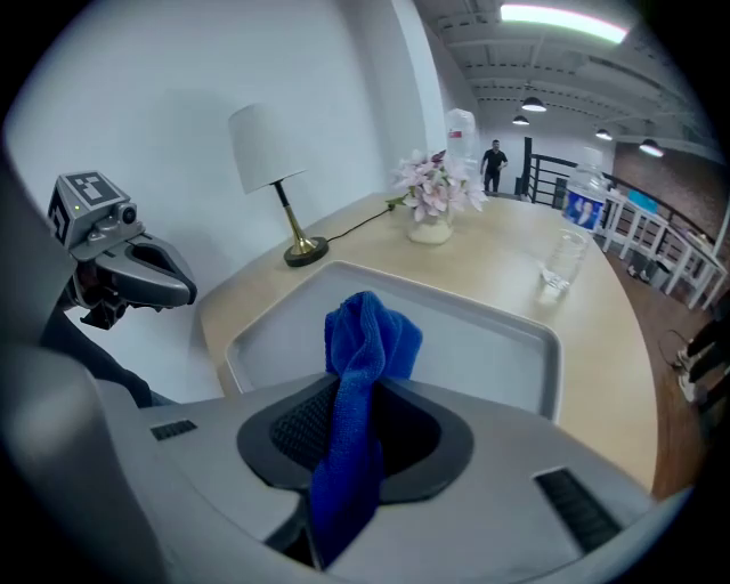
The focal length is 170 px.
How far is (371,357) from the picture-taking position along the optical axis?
9.5 cm

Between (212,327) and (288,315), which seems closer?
(288,315)

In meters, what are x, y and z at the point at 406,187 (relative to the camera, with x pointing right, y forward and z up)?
(0.087, 0.292, 0.192)

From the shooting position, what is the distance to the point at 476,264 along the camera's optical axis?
296 millimetres

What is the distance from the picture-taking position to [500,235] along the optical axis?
0.354 metres

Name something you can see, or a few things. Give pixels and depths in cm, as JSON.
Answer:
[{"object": "cloth", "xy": [367, 337], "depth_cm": 9.9}, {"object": "tray", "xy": [491, 343], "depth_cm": 16.8}]

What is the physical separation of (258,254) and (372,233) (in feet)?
1.375

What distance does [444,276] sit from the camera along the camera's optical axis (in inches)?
11.40

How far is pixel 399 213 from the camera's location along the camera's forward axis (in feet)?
1.888

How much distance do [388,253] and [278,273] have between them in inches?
11.30

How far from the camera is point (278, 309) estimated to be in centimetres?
28.6

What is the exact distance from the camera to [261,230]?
55.7cm

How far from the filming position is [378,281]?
293 mm

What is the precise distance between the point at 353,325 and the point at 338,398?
44 millimetres

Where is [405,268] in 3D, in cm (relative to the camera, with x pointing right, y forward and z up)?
(8.9, 33.0, 4.0)

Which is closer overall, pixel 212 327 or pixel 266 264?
pixel 212 327

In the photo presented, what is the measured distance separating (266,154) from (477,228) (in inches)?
20.77

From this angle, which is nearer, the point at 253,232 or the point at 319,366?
the point at 319,366
